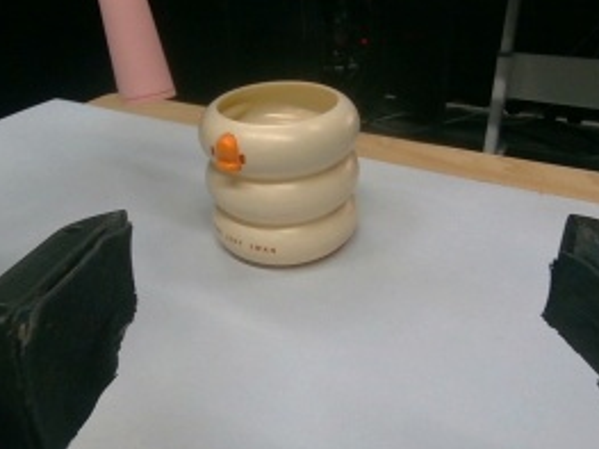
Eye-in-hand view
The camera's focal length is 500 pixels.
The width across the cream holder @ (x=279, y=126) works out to 9.6 centimetres.
